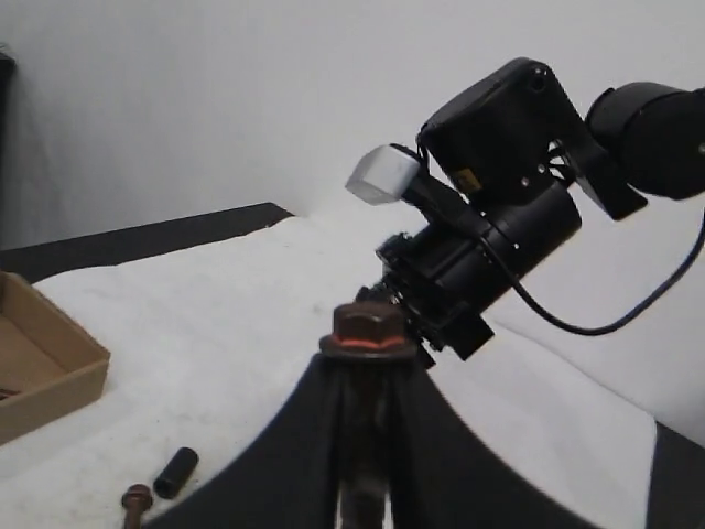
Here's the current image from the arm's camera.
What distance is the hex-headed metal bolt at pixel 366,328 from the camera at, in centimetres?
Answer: 10.7 cm
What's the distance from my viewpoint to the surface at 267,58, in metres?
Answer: 0.851 m
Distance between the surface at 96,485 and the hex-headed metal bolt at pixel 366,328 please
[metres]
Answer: 0.352 m
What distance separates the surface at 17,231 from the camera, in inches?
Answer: 53.7 in
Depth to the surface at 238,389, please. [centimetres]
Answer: 50.3 cm
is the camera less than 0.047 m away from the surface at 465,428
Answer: no
